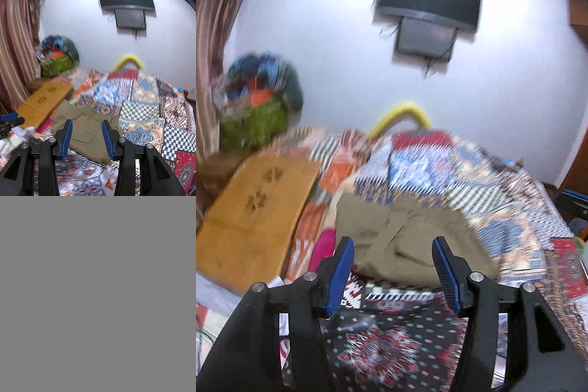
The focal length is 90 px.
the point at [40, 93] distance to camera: 0.70 meters
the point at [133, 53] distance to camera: 1.17 meters
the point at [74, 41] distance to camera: 1.36 meters
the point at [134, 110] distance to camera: 0.46 meters
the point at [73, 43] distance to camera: 1.32 meters
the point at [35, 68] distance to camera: 1.28 meters
